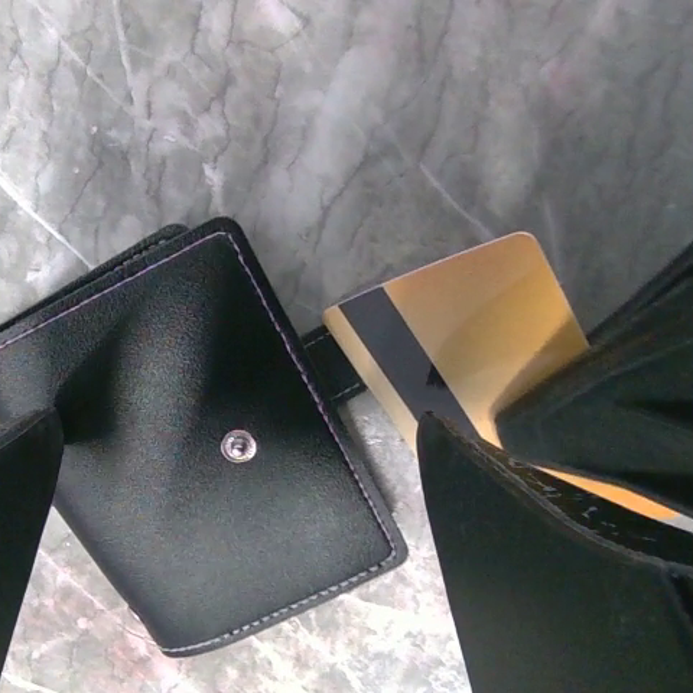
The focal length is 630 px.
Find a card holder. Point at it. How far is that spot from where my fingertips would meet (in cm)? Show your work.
Where the fingertips would meet: at (236, 423), depth: about 14.9 cm
Card holder: at (220, 501), depth: about 16.0 cm
Ahead = object depth - fingertip depth = 16.0 - 14.9 = 1.1 cm
Right of the fingertips: about -0.5 cm
Down from the fingertips: about 2.1 cm
Distance = sqrt(ahead^2 + right^2 + down^2) = sqrt(1.1^2 + (-0.5)^2 + 2.1^2) = 2.4 cm
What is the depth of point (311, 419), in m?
0.152
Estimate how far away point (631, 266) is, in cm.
15.2
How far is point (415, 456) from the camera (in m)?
0.172
